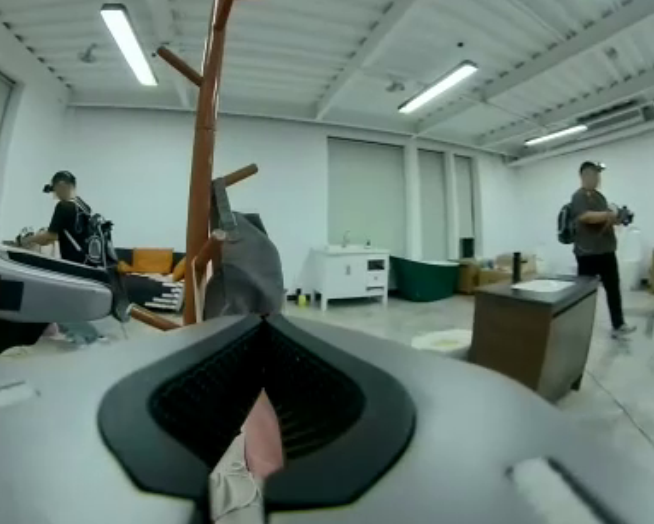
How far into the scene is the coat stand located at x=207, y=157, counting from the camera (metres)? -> 0.321 metres.
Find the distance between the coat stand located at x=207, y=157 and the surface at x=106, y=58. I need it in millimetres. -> 3242 millimetres.
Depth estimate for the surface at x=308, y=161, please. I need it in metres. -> 3.581 metres.
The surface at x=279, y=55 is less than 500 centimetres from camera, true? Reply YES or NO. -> YES.
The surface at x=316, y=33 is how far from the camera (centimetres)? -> 177.1 centimetres.
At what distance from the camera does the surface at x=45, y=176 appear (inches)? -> 79.3 inches.
